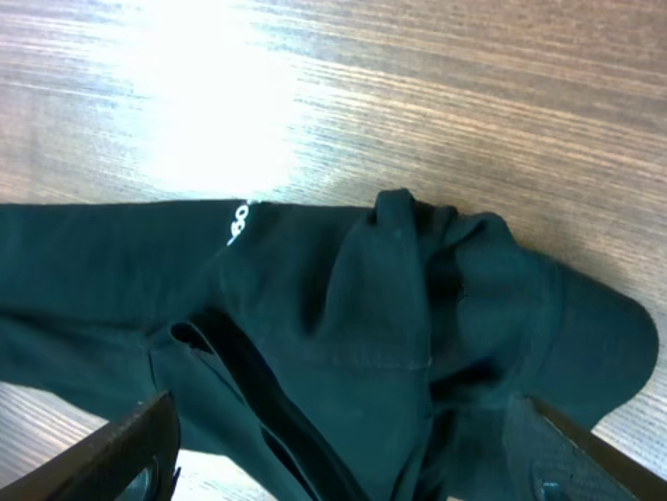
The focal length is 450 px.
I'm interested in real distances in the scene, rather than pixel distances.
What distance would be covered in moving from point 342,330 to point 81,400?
226 millimetres

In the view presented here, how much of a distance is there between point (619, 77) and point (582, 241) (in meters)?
0.075

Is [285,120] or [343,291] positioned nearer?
[343,291]

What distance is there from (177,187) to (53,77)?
121 mm

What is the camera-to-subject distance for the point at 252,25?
0.253 meters

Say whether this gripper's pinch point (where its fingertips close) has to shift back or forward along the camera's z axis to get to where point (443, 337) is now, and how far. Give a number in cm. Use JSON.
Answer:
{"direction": "forward", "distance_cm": 10.6}

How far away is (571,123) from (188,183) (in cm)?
21.4

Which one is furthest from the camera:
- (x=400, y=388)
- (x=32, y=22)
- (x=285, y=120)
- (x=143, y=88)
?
(x=32, y=22)

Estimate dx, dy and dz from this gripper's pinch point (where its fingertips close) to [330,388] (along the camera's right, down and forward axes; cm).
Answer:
(-0.5, 2.7, 10.7)

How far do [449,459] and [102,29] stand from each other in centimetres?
32.5

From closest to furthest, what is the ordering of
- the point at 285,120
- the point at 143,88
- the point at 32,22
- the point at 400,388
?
the point at 400,388 → the point at 285,120 → the point at 143,88 → the point at 32,22

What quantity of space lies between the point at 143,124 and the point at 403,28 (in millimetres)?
169

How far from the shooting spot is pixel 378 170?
0.780 ft

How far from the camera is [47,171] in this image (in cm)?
31.8

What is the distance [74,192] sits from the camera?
0.312m

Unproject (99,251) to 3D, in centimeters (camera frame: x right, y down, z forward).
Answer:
(-15.2, 0.1, 29.9)

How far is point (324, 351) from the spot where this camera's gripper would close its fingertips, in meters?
0.108

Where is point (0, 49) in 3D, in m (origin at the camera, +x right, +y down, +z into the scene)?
(-0.231, -0.139, 0.319)

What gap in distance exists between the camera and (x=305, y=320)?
0.693 feet

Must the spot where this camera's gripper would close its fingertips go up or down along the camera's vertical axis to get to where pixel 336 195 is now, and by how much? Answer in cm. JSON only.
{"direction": "up", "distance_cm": 6.5}

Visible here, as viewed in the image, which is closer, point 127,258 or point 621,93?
point 621,93

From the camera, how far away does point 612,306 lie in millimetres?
185

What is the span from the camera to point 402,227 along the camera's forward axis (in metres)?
0.198

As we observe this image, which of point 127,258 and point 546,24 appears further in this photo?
point 127,258

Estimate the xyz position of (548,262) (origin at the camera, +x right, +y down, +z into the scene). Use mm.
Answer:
(92, 5, 189)

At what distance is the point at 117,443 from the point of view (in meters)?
0.071

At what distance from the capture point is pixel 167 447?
0.089 metres
